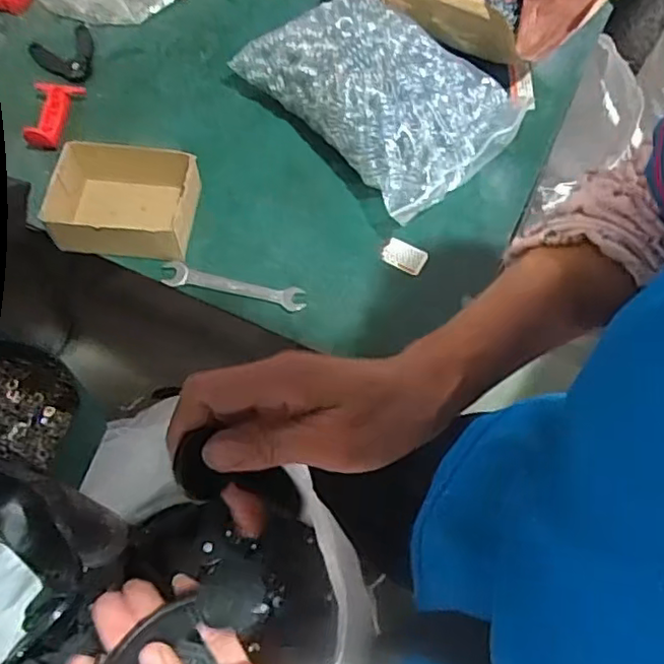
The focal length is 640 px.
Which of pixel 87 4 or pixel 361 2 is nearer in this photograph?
pixel 361 2

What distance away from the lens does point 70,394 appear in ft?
1.56

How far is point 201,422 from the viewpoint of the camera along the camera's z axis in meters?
0.28

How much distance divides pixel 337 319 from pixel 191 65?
347 millimetres

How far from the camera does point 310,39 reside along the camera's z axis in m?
0.60

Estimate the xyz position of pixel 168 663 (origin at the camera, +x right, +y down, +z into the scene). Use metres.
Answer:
(-0.079, 0.160, 0.308)

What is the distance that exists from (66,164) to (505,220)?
0.43 meters

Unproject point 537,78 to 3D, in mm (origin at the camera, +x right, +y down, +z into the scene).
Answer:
(228, -280, 703)

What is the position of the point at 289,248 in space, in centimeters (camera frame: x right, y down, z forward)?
(-4.1, -8.1, 61.5)

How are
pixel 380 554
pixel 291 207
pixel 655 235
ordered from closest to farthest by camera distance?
pixel 655 235 < pixel 380 554 < pixel 291 207

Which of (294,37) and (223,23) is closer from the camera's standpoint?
(294,37)

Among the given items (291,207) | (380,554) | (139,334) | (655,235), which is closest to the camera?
(655,235)

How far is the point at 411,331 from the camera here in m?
0.60

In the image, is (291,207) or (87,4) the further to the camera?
(87,4)

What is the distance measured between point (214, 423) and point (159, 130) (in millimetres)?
484

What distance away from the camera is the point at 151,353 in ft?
4.32

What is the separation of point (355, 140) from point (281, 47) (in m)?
0.12

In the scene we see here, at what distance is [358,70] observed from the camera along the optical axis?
23.27 inches

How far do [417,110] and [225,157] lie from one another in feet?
0.67

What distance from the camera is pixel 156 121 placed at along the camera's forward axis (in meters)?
0.67

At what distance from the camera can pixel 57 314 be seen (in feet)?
4.28

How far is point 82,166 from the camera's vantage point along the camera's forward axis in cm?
59.1

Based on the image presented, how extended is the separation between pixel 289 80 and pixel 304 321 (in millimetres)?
240
